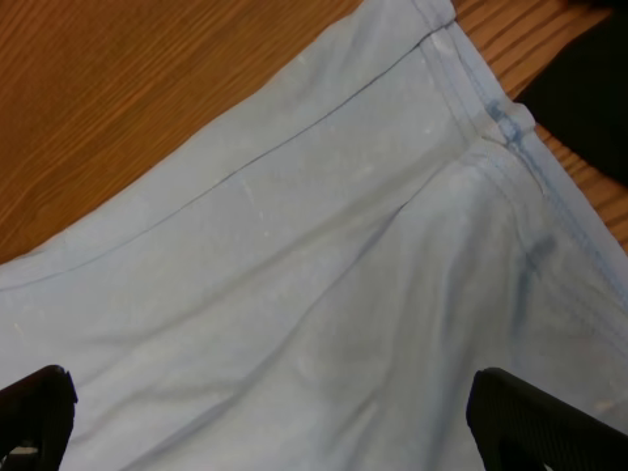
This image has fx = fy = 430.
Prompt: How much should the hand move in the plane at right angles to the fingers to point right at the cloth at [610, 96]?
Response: Right by 162 millimetres, up by 48 millimetres

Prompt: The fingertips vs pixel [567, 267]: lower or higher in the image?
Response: Lower

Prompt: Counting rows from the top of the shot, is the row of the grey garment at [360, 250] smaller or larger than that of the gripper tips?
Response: Smaller

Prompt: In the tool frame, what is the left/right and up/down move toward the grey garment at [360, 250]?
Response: Right by 51 millimetres, down by 40 millimetres

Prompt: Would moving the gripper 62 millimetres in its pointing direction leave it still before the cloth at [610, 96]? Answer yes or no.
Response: Yes

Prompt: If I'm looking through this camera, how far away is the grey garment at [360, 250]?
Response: 247 millimetres

